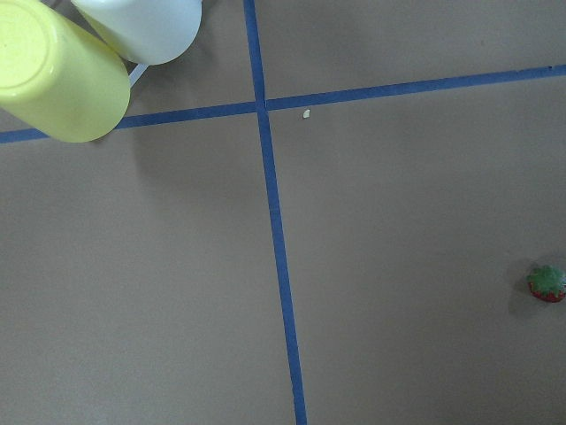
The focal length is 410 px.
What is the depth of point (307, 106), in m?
0.366
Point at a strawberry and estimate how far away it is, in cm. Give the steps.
Pixel: (546, 279)
Edge pixels: (546, 266), (546, 301)
Apparent span = 301 - 266 = 35 px
Real span ≈ 3.0 cm
Depth = focal length · real span / apparent span = 410 · 3.0 / 35 = 35.1 cm
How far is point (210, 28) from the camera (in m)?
0.362
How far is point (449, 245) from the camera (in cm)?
37.2
